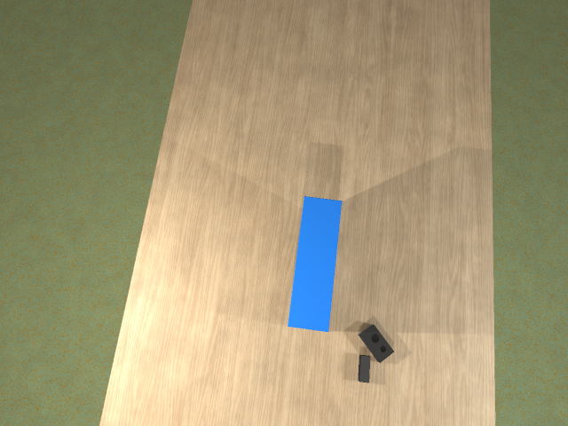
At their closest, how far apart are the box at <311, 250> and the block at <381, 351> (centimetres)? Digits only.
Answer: 8.0
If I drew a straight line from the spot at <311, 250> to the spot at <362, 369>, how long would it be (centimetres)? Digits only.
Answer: 28.9
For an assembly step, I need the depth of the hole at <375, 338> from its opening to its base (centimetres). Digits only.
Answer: 1.1
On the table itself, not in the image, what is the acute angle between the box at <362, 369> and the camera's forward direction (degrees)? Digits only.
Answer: 8
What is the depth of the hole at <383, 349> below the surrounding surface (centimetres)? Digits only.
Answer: 0.9
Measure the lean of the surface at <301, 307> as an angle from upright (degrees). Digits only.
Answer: 90
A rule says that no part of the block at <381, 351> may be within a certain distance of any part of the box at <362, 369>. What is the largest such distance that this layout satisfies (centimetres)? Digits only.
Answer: 0.8
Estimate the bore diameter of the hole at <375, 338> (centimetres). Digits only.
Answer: 1.9
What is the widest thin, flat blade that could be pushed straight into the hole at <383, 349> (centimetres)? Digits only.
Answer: 1.3
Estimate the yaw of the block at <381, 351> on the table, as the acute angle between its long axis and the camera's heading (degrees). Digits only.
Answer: 33
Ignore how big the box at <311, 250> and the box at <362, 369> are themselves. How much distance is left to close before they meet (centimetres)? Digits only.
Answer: 9.3
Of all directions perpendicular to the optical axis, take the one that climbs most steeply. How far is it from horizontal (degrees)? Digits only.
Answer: 15
